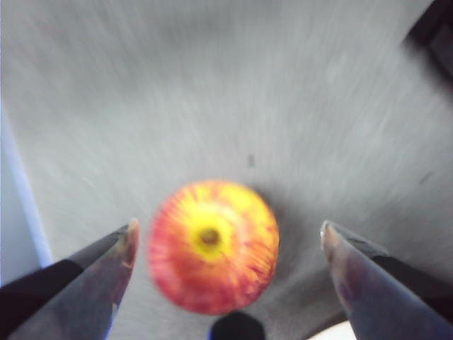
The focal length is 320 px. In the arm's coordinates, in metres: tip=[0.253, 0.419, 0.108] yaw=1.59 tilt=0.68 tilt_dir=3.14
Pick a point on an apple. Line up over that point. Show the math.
Apple: pixel (213, 239)
Where the gripper would land: (230, 236)
Offset right in the picture ≈ -0.008 m
Offset up in the picture ≈ -0.002 m
Picture right, in the arm's axes = (cos(yaw), sin(yaw)) = (cos(1.59), sin(1.59)) = (-0.019, 1.000)
Picture up, in the arm's axes = (-sin(yaw), cos(yaw)) = (-1.000, -0.019)
Move = offset right * picture right + offset up * picture up = -0.008 * (-0.019, 1.000) + (-0.002) * (-1.000, -0.019) = (0.002, -0.008) m
Target = tip + move = (0.253, 0.419) + (0.002, -0.008) = (0.255, 0.411) m
Length of the move = sqrt(0.002^2 + (-0.008)^2) = 0.008 m
Lined up before the move (within 0.02 m)? 0.008 < 0.02, so yes
